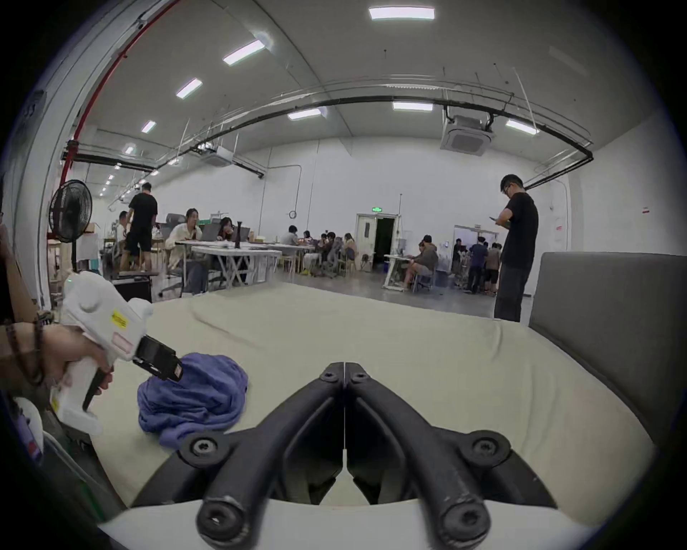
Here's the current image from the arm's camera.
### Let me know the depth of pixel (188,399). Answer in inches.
9.9

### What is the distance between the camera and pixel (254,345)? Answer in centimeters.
58.1

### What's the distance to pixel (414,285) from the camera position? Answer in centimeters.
441.1

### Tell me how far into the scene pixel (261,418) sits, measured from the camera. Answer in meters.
0.308

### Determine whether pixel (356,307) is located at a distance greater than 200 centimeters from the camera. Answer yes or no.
no

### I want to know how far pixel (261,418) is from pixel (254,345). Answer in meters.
0.305

